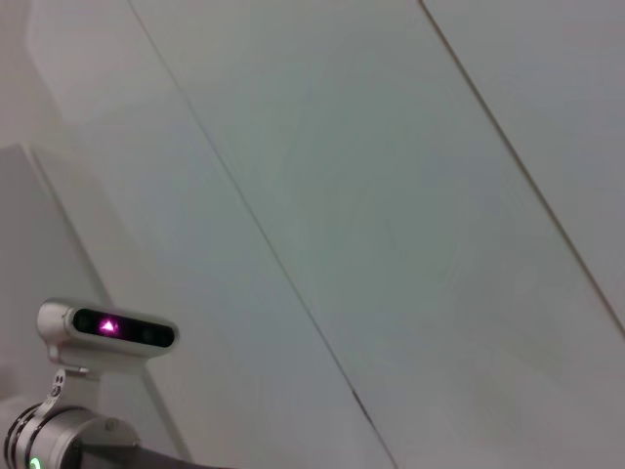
Operator: Can you tell how far the spot at (472, 255) is from the camera?
(A) 37.1 centimeters
(B) 25.9 centimeters
(C) 53.1 centimeters
Robot: (C) 53.1 centimeters
Operator: Is it the case that the spot at (263, 343) is closer to the camera than the spot at (433, 96)?
(A) No
(B) Yes
Robot: (A) No
Operator: How far would I have to move to get from the spot at (22, 248) to the spot at (263, 343) in a straight line?
(A) 83.1 centimeters
(B) 39.8 centimeters
Robot: (A) 83.1 centimeters
Operator: From the spot at (472, 255), how far is the spot at (241, 118)?
(A) 21.1 centimeters
(B) 32.0 centimeters
(C) 13.9 centimeters
Robot: (B) 32.0 centimeters
Operator: Which has the lower depth value, the spot at (304, 409) or the spot at (22, 248)?
(A) the spot at (22, 248)
(B) the spot at (304, 409)
Robot: (B) the spot at (304, 409)
